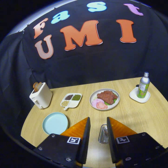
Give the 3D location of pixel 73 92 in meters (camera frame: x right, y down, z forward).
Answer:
(-0.095, 0.086, 0.698)

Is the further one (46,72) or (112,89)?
(46,72)

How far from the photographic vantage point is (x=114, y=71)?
27.29 inches

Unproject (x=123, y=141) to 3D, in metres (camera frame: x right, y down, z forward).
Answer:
(0.038, 0.070, 0.050)

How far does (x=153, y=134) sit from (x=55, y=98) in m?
0.80

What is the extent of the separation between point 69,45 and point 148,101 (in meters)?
0.82

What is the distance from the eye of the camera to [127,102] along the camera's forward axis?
0.41 metres

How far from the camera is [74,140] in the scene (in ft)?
0.20

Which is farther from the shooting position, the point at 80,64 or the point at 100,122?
the point at 80,64

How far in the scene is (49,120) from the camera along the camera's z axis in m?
0.44

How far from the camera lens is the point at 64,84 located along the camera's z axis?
972 millimetres

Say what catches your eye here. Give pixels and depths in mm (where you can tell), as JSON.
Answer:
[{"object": "wire cutlery holder", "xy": [103, 135]}, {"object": "bottle", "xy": [143, 88], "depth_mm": 341}, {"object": "light blue plate", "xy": [55, 123], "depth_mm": 417}, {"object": "white toaster", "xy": [40, 95], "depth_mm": 538}, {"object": "wooden table", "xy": [152, 116], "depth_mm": 250}]

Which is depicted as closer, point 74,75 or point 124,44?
point 124,44

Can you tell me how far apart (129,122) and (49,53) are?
969 mm

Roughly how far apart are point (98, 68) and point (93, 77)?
13.1cm

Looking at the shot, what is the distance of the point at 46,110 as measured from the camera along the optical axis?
56.0 centimetres

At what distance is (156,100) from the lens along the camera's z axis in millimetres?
318

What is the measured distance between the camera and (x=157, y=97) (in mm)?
337
